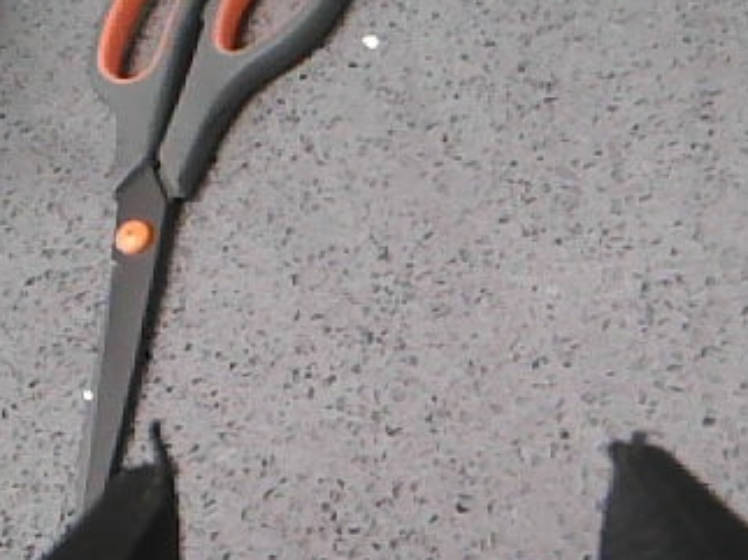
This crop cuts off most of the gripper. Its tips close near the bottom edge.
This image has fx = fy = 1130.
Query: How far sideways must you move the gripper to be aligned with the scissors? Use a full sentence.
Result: To be in line with the scissors, the fingertips should slide 59 mm to the left.
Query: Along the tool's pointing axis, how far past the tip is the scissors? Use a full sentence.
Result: Looking down the gripper's axis, the fingertips are behind the scissors by 227 mm.
